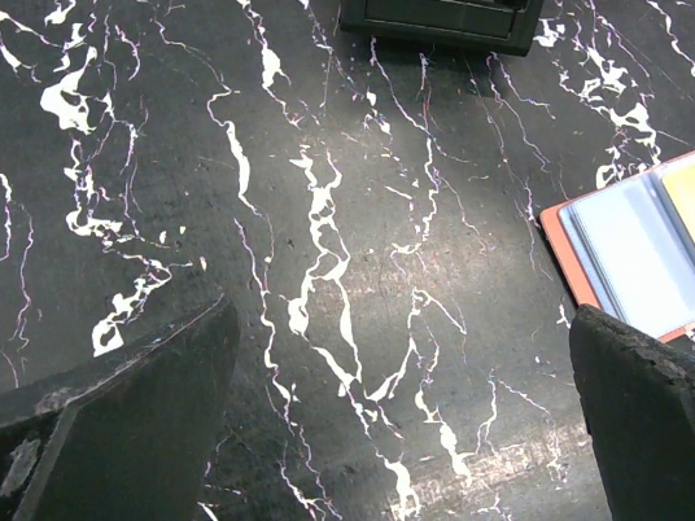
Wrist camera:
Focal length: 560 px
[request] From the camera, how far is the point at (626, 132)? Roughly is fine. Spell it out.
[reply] thirty-six centimetres
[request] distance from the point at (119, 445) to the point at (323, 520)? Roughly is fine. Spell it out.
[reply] twenty-four centimetres
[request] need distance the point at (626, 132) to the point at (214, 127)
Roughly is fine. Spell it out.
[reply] twenty-seven centimetres
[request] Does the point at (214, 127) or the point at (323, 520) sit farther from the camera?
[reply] the point at (214, 127)
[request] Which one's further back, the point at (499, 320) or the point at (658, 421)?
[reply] the point at (499, 320)
